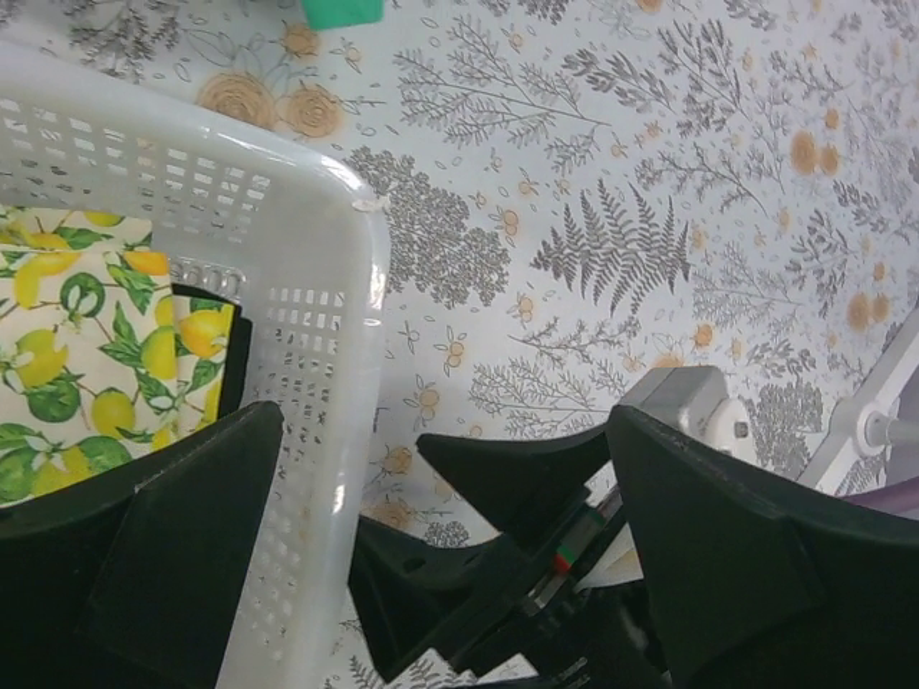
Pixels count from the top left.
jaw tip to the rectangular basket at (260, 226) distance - 150 mm
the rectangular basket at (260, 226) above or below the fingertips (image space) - above
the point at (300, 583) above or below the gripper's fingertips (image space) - below
